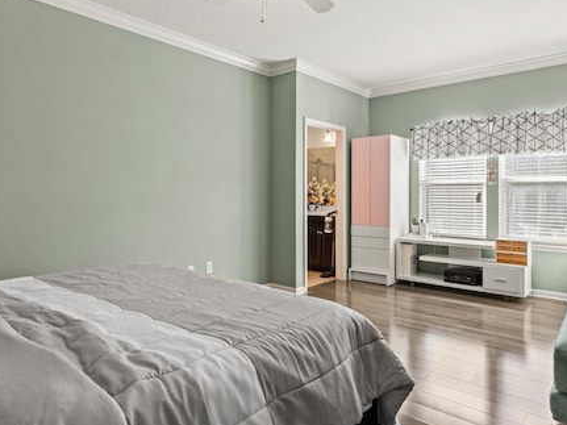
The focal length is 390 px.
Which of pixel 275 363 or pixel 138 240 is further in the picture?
pixel 138 240

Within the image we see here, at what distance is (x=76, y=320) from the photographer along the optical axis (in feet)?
5.32

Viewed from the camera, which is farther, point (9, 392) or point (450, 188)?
point (450, 188)

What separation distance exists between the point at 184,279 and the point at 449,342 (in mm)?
2184

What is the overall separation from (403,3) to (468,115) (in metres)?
2.33

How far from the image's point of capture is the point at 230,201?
4649mm

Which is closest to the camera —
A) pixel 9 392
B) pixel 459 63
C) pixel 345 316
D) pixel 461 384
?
pixel 9 392

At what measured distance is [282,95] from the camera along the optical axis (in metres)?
4.91

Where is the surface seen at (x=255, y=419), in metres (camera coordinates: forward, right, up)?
(1.27, -0.08, -0.64)

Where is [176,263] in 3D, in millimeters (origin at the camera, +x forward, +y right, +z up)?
(4168, -1068, -512)

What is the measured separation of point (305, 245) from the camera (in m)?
4.97

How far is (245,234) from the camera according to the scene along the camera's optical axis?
4.82m

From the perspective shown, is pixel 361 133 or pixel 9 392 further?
pixel 361 133

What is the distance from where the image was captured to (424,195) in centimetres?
542

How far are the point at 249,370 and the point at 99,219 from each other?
9.08 ft

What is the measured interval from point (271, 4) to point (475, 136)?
10.1ft

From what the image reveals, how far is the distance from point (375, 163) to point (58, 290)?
4043 mm

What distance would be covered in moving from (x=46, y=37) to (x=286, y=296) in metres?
2.91

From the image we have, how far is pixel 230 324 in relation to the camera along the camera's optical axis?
1601 mm

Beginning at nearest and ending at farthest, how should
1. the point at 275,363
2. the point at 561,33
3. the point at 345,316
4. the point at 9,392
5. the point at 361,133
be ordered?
the point at 9,392
the point at 275,363
the point at 345,316
the point at 561,33
the point at 361,133

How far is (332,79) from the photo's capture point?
5.19m

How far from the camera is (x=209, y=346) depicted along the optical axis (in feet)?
4.54

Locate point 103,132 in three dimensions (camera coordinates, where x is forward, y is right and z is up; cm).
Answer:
(360, -158, 72)
